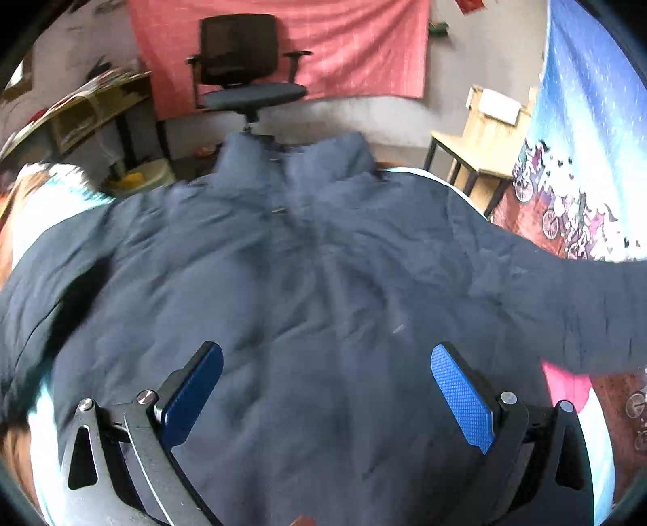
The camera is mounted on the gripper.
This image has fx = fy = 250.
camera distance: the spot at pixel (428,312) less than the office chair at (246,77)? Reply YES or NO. YES.
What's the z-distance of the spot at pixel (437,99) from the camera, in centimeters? 142.5 cm.
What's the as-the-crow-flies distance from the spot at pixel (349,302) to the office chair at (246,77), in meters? 1.467 m.
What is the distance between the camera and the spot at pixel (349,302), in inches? 6.2 in.
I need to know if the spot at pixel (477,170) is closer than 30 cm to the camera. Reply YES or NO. NO.
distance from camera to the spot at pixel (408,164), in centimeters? 143.9 cm.
